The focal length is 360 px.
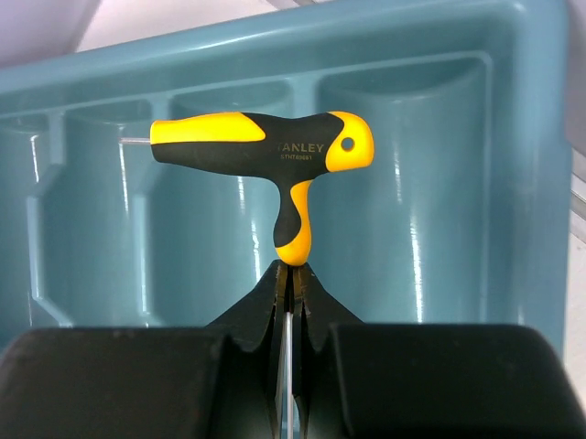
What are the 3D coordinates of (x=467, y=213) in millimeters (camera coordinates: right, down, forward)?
(119, -3, 240)

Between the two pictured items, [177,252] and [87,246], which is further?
[87,246]

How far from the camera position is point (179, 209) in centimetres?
29.2

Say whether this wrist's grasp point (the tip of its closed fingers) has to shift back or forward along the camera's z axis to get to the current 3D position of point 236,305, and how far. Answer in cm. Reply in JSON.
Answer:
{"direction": "back", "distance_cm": 5.5}

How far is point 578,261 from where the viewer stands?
9.55 inches

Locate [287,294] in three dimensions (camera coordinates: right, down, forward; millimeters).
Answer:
(-1, 23, 111)

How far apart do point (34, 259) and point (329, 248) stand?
25.6 cm

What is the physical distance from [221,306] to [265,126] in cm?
22.6

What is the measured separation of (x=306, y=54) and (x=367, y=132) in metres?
0.117

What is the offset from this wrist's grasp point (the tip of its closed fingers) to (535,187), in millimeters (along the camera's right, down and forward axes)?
(112, -35, 14)

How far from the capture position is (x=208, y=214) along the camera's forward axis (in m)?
0.310

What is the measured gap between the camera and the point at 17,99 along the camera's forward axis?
1.011 ft

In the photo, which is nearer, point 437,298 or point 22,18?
point 437,298

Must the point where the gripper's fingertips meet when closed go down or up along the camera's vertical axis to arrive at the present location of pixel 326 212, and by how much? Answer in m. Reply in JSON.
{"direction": "up", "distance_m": 0.025}

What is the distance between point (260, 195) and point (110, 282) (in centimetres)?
18.2

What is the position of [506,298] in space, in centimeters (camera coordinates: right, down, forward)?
(10.8, 4.0, 17.8)

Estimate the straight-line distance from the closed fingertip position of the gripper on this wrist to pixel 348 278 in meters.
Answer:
0.127

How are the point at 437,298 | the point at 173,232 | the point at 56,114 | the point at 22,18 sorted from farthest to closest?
the point at 22,18 > the point at 56,114 > the point at 173,232 > the point at 437,298

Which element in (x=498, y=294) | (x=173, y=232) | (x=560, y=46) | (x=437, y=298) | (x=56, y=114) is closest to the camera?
(x=560, y=46)

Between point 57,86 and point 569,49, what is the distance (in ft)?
1.079

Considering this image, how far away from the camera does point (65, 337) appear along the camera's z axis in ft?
0.111

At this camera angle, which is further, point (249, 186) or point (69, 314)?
point (69, 314)

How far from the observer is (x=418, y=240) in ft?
0.844

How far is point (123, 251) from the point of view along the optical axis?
352mm

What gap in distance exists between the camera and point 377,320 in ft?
0.881

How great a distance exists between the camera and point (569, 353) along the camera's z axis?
245 millimetres

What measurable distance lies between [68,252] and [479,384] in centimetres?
37.1
